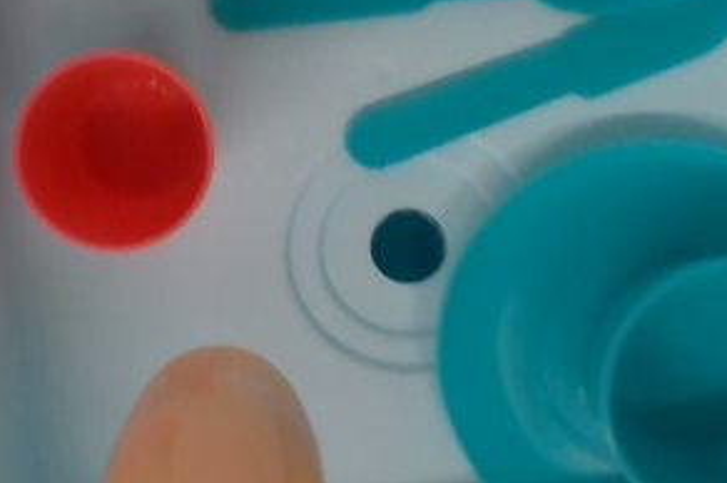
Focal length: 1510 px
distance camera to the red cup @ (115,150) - 360 mm
